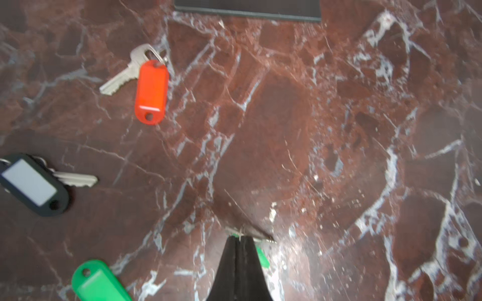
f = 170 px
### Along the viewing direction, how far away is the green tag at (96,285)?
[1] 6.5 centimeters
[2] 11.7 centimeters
[2] 11.7 centimeters

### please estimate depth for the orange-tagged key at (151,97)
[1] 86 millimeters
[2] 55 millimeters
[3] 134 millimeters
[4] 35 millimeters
[3] 134 millimeters

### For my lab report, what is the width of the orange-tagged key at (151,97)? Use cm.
2.2 centimeters

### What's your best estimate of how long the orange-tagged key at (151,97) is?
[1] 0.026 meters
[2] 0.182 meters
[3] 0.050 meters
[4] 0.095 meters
[3] 0.050 meters

